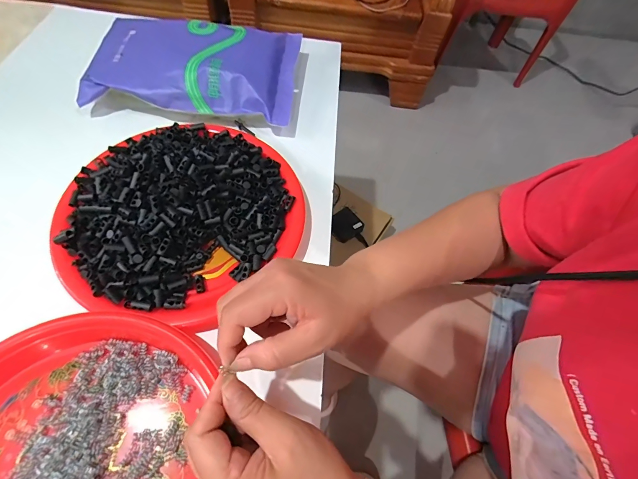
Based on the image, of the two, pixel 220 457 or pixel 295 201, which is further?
pixel 295 201

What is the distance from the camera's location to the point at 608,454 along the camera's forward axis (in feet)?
0.624

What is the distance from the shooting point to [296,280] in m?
0.211

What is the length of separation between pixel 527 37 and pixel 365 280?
2.167m

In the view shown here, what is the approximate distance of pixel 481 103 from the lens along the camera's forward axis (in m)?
1.421

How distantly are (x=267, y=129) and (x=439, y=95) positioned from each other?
1210 mm

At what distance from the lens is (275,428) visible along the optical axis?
197mm

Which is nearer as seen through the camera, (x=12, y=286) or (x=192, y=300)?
(x=192, y=300)

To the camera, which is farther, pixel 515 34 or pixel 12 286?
pixel 515 34

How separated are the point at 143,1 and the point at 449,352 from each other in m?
1.284

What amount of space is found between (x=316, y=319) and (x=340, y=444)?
0.631 metres

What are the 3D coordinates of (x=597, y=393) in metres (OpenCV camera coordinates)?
(0.169, 0.094, 0.195)

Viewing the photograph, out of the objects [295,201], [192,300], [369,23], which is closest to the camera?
[192,300]

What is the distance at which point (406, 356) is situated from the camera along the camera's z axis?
0.382m

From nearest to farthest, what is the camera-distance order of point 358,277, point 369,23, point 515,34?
point 358,277 < point 369,23 < point 515,34

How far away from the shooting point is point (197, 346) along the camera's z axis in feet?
0.929

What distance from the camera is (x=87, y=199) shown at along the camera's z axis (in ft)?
1.096

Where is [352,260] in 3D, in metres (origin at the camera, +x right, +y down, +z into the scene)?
(0.028, 0.018, 0.269)

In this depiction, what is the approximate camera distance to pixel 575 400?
0.204 meters

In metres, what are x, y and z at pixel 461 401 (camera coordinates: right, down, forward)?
(0.178, 0.204, 0.402)

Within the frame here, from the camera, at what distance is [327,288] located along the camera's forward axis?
0.220 meters

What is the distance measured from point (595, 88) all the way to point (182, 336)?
2112 mm

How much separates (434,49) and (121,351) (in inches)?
50.05
